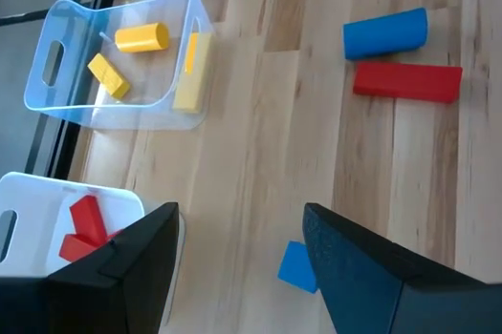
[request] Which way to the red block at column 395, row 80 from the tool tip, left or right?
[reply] Right
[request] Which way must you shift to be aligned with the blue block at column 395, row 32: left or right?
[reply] Right
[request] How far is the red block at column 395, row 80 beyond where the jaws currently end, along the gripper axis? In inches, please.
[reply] 7in
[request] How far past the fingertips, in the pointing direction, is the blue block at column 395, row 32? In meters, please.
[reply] 0.18m
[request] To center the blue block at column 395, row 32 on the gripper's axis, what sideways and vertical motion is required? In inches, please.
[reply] Right by 5in, then up by 3in
